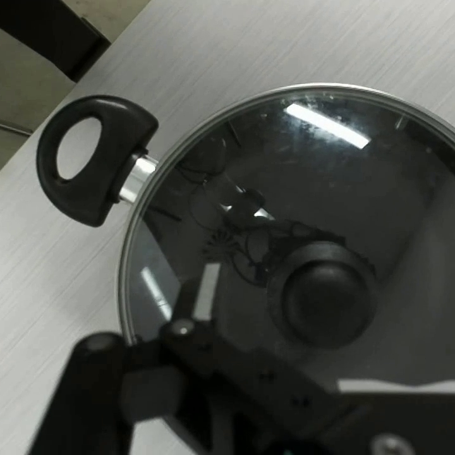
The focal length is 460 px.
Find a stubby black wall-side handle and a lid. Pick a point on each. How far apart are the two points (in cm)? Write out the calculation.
Stubby black wall-side handle: pixel (82, 194), depth ≈ 29.2 cm
Lid: pixel (327, 191), depth ≈ 28.7 cm
Offset in the image plane ≈ 15.3 cm
Depth offset = 29.2 - 28.7 = 0.5 cm
Total distance = sqrt(offset in the image plane^2 + depth offset^2) = sqrt(15.3^2 + 0.5^2) = 15.3 cm
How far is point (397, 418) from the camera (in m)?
0.086
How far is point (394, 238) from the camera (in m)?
0.289
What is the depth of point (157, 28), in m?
0.389
